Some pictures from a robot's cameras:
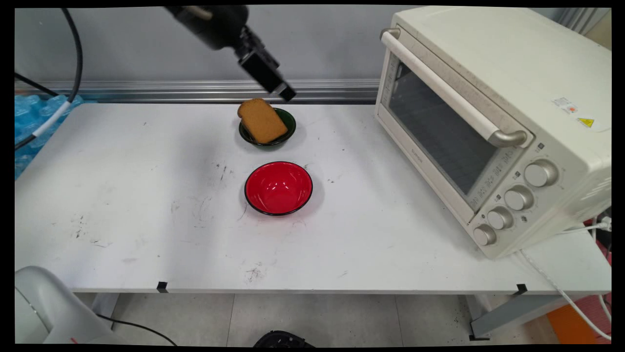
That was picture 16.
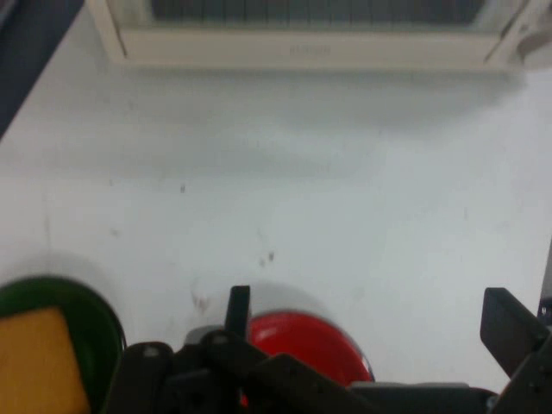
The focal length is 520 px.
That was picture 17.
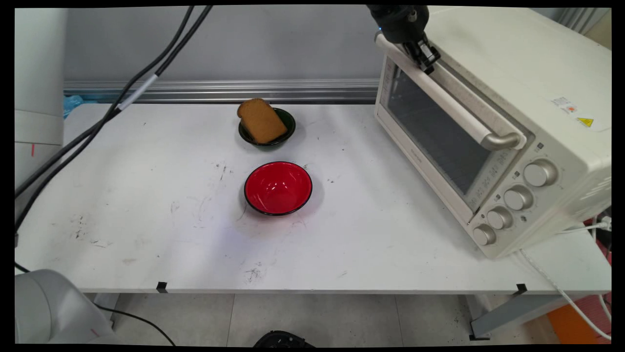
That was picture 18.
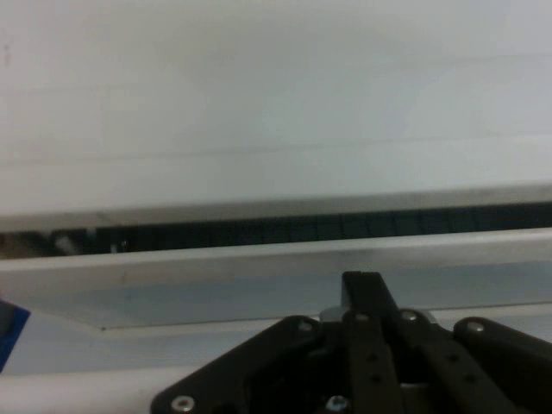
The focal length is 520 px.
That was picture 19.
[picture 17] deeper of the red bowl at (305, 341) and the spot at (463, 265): the spot at (463, 265)
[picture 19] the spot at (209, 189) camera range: 18.7 centimetres
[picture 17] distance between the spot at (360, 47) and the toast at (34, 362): 44.3 centimetres
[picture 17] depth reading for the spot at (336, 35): 55.2 centimetres
